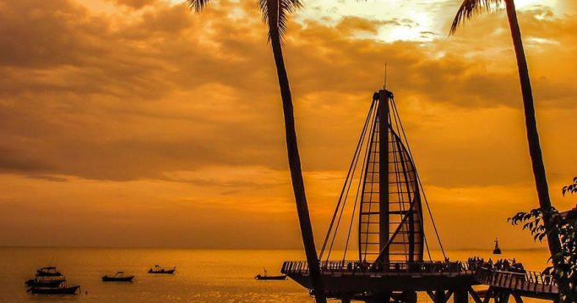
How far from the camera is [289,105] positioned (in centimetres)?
2471

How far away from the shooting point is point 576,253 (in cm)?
1245

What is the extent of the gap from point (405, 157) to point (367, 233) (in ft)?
24.2

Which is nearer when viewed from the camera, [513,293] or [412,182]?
[513,293]

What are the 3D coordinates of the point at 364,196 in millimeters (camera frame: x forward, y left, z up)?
(64253, -6566, -3901)

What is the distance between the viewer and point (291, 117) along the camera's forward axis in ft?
81.2

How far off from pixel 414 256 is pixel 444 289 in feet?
22.9

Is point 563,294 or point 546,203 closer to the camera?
point 563,294

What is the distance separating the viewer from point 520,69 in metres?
23.4

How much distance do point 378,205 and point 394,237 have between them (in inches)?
143

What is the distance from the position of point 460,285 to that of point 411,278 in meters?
6.26

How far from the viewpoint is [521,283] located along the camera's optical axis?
43.7 metres

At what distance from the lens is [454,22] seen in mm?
24700

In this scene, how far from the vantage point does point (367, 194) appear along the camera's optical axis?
63.9 m

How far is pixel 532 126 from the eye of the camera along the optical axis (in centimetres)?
2289

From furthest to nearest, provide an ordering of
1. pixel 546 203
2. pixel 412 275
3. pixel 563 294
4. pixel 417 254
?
pixel 417 254
pixel 412 275
pixel 546 203
pixel 563 294

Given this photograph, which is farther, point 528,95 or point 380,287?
point 380,287

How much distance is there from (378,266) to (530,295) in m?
11.7

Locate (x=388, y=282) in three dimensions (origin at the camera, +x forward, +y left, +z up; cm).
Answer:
(5117, -685, -897)

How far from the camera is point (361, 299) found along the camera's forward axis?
7510 cm

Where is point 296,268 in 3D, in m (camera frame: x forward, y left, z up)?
(53.11, -0.55, -8.33)

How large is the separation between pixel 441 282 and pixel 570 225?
42.1m

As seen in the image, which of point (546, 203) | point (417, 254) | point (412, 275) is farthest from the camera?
point (417, 254)
